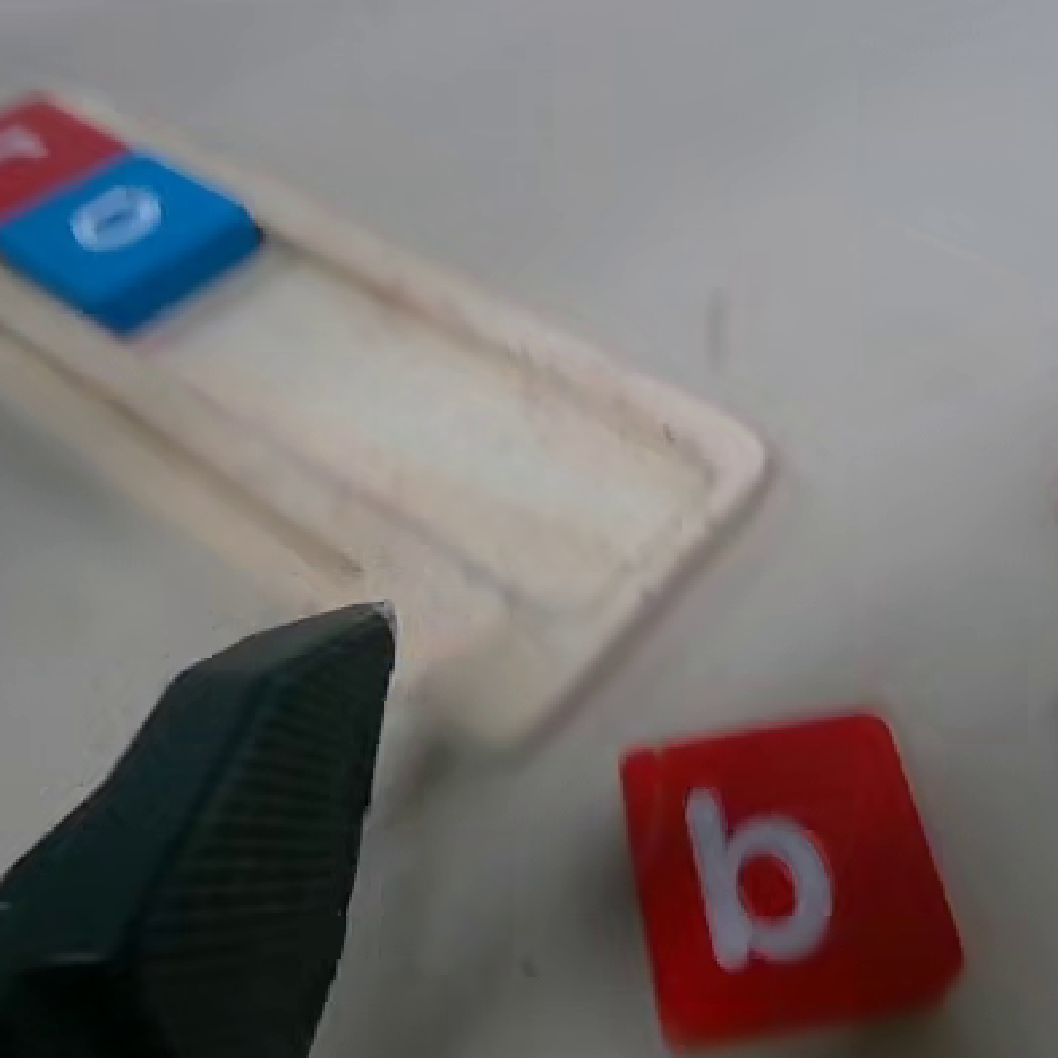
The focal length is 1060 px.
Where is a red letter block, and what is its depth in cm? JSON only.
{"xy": [788, 884], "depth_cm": 10.2}
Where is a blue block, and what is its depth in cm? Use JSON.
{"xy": [122, 245], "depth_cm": 16.9}
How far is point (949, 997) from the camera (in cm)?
10.1
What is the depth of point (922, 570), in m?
0.137
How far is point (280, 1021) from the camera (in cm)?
7.1
